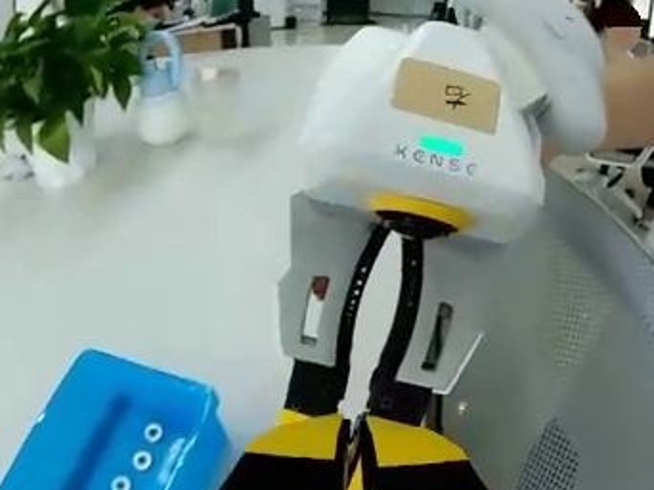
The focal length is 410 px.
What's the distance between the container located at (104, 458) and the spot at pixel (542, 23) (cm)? Approximately 34.3 centimeters.
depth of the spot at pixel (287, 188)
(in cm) It's 53.9 centimeters away.
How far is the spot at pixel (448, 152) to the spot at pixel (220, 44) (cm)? Somewhere around 245.9 centimeters.
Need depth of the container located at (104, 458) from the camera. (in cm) Somewhere near 23.6 centimeters.
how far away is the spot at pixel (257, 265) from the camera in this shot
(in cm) Around 41.6 centimeters.
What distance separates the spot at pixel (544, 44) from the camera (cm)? About 7.5 centimeters from the camera.
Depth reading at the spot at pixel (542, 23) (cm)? Approximately 7.4 centimeters.
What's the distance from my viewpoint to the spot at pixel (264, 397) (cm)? Close to 29.0 centimeters.
